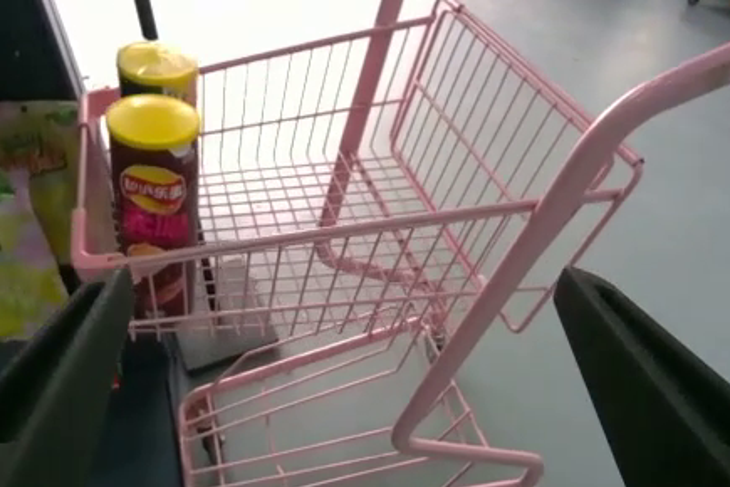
Question: Guess how far the yellow lid seen at (155,123) is from the lens.
Answer: Roughly 15.7 inches

Question: Any idea how wide the yellow lid seen at (155,123) is?
Answer: Roughly 2.6 inches

